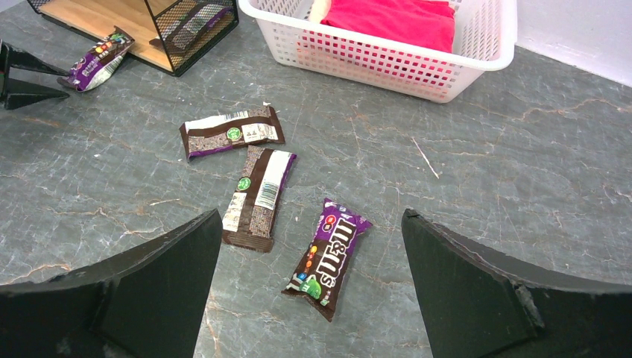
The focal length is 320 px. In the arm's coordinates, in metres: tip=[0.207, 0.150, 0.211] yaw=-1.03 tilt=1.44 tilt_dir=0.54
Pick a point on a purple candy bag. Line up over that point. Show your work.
Purple candy bag: at (314, 283)
Where the gripper would land: (306, 296)
Error right in the picture ≈ 0.008 m
Error up in the picture ≈ 0.011 m
Picture right, in the arm's axes = (cos(yaw), sin(yaw)) = (cos(-1.03), sin(-1.03)) = (0.515, -0.857)
Picture up, in the arm's axes = (-sin(yaw), cos(yaw)) = (0.857, 0.515)
Move = error right × picture right + error up × picture up = 0.008 × (0.515, -0.857) + 0.011 × (0.857, 0.515) = (0.014, -0.001) m
Goal = tip + move = (0.207, 0.150) + (0.014, -0.001) = (0.221, 0.149) m
Distance to move = √(0.014² + (-0.001)²) = 0.014 m
Lined up to begin with (within 0.02 m)? 0.014 < 0.02, so yes
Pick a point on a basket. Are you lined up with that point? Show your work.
Basket: at (428, 74)
Where the gripper would land: (306, 296)
Error right in the picture ≈ 0.151 m
Error up in the picture ≈ 0.265 m
Picture right, in the arm's axes = (cos(yaw), sin(yaw)) = (cos(-1.03), sin(-1.03)) = (0.515, -0.857)
Picture up, in the arm's axes = (-sin(yaw), cos(yaw)) = (0.857, 0.515)
Move = error right × picture right + error up × picture up = 0.151 × (0.515, -0.857) + 0.265 × (0.857, 0.515) = (0.305, 0.007) m
Goal = tip + move = (0.207, 0.150) + (0.305, 0.007) = (0.512, 0.157) m
Distance to move = √(0.305² + 0.007²) = 0.305 m
Lined up (within 0.02 m)? 0.305 ≥ 0.02, so no
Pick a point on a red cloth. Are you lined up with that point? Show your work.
Red cloth: at (409, 22)
Where the gripper would land: (306, 296)
Error right in the picture ≈ 0.147 m
Error up in the picture ≈ 0.389 m
Picture right, in the arm's axes = (cos(yaw), sin(yaw)) = (cos(-1.03), sin(-1.03)) = (0.515, -0.857)
Picture up, in the arm's axes = (-sin(yaw), cos(yaw)) = (0.857, 0.515)
Move = error right × picture right + error up × picture up = 0.147 × (0.515, -0.857) + 0.389 × (0.857, 0.515) = (0.409, 0.074) m
Goal = tip + move = (0.207, 0.150) + (0.409, 0.074) = (0.616, 0.224) m
Distance to move = √(0.409² + 0.074²) = 0.416 m
Lined up (within 0.02 m)? 0.416 ≥ 0.02, so no
